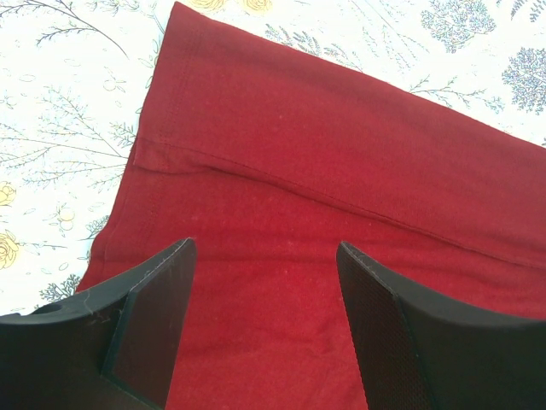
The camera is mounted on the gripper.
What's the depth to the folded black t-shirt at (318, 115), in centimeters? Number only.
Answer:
Not visible.
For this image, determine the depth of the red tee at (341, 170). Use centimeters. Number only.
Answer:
26.3
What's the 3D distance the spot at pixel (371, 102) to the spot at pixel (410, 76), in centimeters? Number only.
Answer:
4.9
